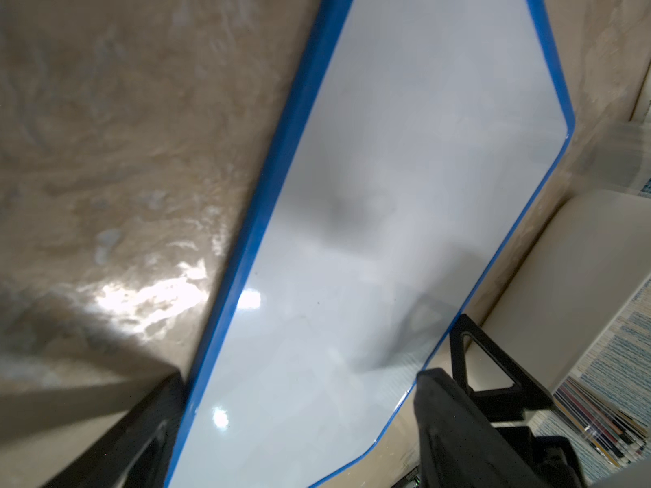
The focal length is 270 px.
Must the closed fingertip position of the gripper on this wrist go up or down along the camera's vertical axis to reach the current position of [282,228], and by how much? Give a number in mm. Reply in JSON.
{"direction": "up", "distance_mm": 53}

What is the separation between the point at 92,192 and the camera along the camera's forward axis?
0.05 m

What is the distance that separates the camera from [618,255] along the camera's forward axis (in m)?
0.25

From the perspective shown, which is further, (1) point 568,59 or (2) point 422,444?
(1) point 568,59

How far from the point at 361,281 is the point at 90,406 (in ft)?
0.33

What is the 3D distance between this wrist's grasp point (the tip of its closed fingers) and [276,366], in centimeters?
2.5

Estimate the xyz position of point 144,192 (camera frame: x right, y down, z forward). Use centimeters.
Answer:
(-4.1, -1.1, 5.7)

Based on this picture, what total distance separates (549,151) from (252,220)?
19.4 centimetres

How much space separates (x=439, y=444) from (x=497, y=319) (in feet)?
0.87

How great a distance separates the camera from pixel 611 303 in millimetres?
243

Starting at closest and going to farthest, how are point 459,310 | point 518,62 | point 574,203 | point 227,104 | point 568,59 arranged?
point 227,104 → point 518,62 → point 568,59 → point 459,310 → point 574,203

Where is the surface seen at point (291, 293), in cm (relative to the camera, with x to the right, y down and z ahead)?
(-1.3, 1.7, 10.2)

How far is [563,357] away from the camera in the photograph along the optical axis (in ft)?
0.85

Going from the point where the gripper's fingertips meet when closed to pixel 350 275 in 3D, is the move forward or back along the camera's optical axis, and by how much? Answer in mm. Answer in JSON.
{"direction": "forward", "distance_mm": 21}

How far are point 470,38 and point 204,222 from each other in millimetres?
100

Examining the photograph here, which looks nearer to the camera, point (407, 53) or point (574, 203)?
point (407, 53)

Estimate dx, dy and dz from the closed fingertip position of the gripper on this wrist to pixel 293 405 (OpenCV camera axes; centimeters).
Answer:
(-0.8, 3.0, 4.7)

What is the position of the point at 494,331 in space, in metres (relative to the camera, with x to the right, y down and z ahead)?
(0.175, 0.086, 0.309)

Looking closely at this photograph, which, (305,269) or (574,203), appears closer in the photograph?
(305,269)

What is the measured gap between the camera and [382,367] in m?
0.19

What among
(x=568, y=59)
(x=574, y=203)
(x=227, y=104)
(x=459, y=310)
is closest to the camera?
(x=227, y=104)

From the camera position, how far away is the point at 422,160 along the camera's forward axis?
4.24 inches

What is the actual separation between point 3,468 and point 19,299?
0.05 meters

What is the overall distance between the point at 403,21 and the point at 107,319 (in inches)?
4.20

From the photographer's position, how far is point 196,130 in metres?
0.06

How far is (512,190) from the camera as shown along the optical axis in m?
0.17

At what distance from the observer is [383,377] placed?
0.20 metres
